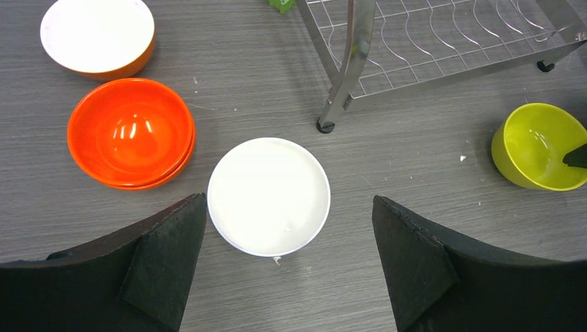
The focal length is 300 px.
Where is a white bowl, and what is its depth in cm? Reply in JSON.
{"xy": [268, 187], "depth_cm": 31.4}
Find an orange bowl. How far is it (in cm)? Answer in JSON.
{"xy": [131, 128], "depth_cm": 31.0}
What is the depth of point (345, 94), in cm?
30.9
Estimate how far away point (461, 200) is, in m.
0.379
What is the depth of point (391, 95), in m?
0.336
